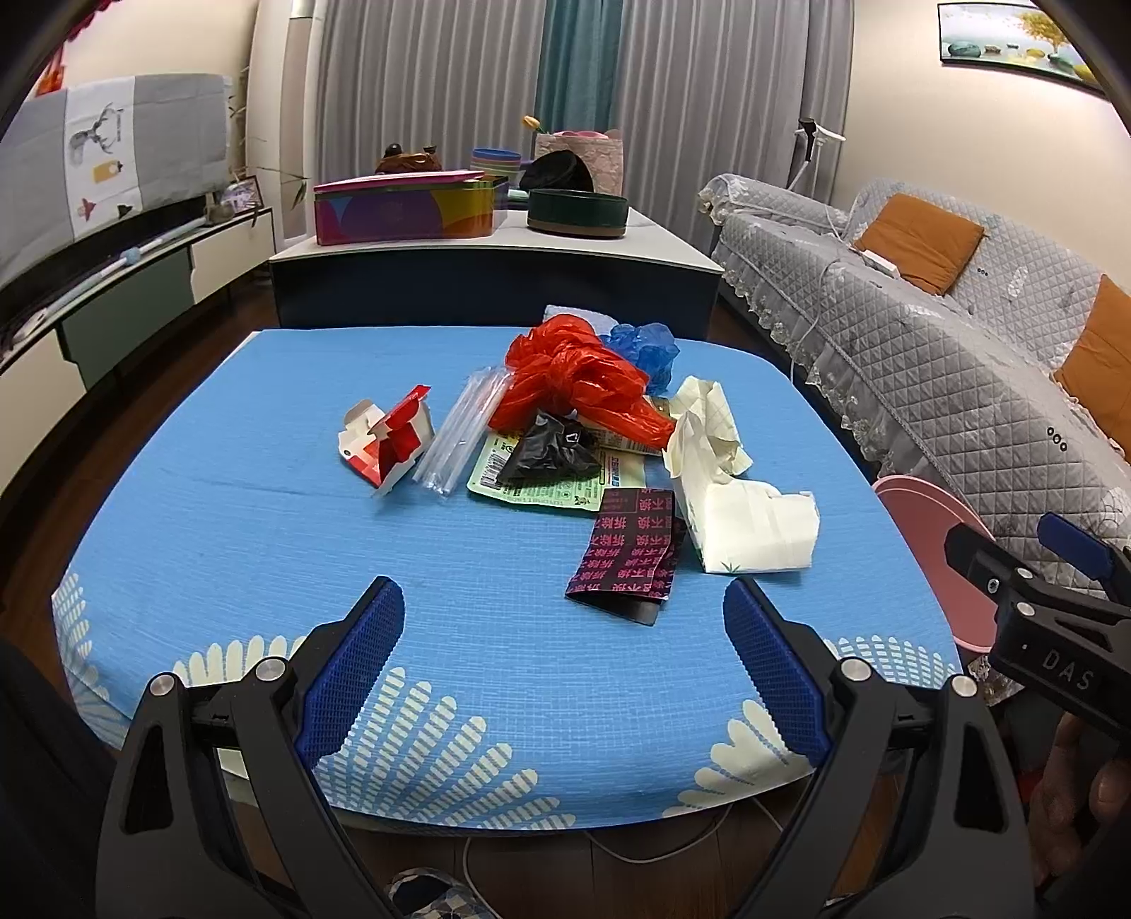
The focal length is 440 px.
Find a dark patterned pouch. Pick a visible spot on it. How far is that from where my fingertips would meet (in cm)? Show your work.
Where the fingertips would meet: pixel (565, 574), depth ≈ 13.1 cm
Dark patterned pouch: pixel (628, 558), depth ≈ 23.9 cm
Ahead = object depth - fingertip depth = 23.9 - 13.1 = 10.8 cm
Right of the fingertips ≈ 3.5 cm
Down from the fingertips ≈ 2.0 cm
Straight-line distance = sqrt(ahead^2 + right^2 + down^2) = sqrt(10.8^2 + 3.5^2 + 2.0^2) = 11.5 cm
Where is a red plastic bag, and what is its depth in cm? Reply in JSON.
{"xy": [580, 382], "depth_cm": 29.3}
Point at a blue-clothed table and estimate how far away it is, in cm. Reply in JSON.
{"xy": [247, 536], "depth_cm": 22.9}
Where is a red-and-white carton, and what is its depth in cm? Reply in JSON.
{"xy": [389, 441], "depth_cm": 24.4}
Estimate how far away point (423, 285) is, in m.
0.475
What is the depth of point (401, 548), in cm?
24.5
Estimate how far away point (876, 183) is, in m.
1.327
